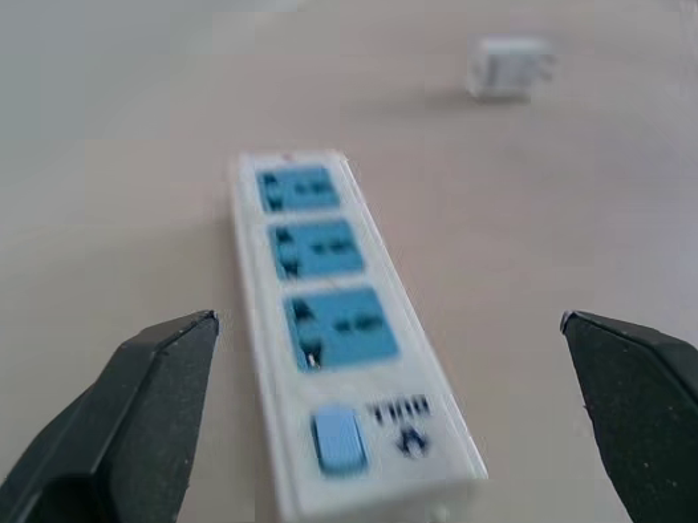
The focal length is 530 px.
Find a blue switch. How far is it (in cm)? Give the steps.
Position in the image: (341, 450)
Endpoints: (316, 445), (360, 435)
Span in pixels = √((360 − 316)² + (445 − 435)²) = 45 px
Actual span ≈ 1.3 cm
Depth = focal length × actual span ÷ span in pixels = 530 × 1.3 ÷ 45 = 15.3 cm
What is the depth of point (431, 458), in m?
0.144
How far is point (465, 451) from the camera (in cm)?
14.6
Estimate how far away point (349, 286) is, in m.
0.192
